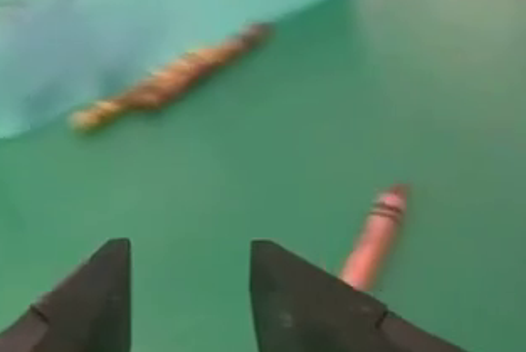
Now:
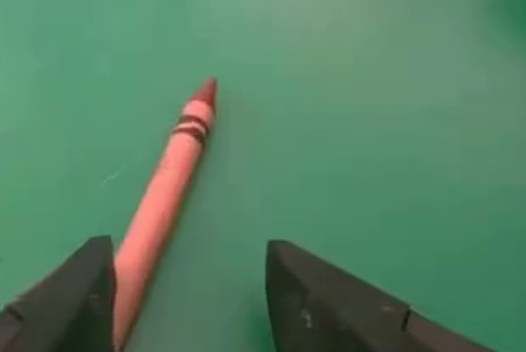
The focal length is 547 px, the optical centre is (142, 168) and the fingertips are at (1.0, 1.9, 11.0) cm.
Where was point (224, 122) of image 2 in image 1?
[414, 210]
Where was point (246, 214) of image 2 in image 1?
[427, 281]
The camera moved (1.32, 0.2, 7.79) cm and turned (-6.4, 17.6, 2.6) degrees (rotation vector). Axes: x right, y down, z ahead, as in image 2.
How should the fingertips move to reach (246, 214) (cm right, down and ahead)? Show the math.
In image 1: (427, 281)
Lens distortion: small, but there's too little parallax to triangulate reliably
Estimated depth: about 12.9 cm
Right of the camera = (x - centre x) * depth / focal length = (246 - 142) * 12.9 / 547 = 2.5 cm
Down from the camera = (y - centre y) * depth / focal length = (214 - 168) * 12.9 / 547 = 1.1 cm
From the fingertips = (right, down, depth) - fingertips = (2.5, 1.1, 12.9) - (1.0, 1.9, 11.0) = (1.5, -0.8, 1.9) cm
Between the fingers? no
